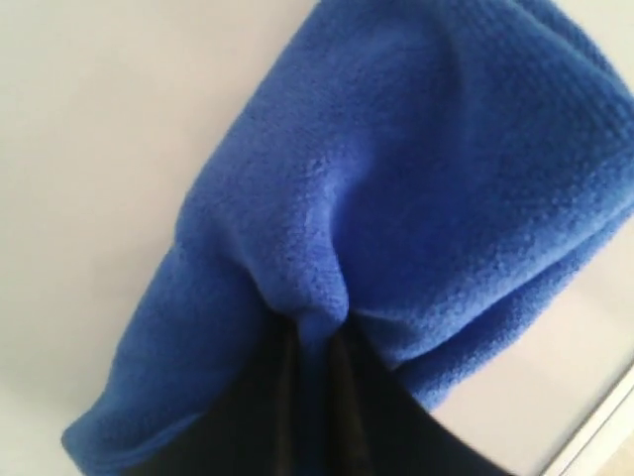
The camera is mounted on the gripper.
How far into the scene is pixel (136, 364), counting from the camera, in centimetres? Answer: ~12.0 cm.
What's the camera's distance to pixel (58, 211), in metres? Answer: ~0.126 m.
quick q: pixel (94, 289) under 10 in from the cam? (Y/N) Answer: Y.
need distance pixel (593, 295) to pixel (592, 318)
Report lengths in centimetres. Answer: ~0.7 cm.
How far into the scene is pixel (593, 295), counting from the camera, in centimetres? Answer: ~14.1 cm.
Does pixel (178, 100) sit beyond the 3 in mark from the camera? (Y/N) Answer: Y.
